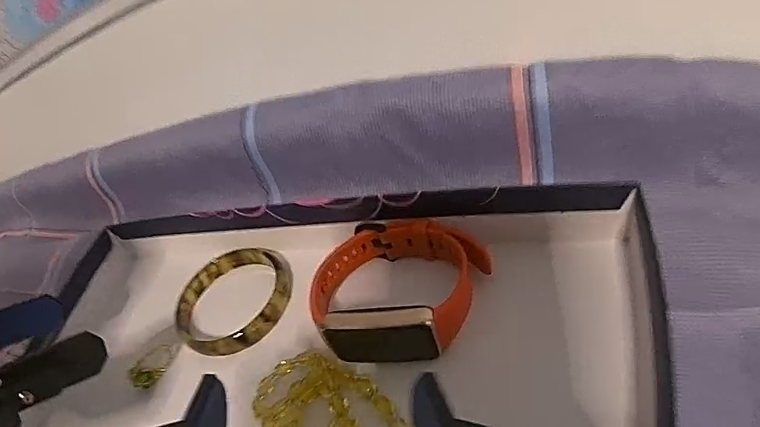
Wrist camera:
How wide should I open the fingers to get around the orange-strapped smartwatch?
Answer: My estimate is 0.067 meters.
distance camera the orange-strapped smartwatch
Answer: 0.171 meters from the camera.
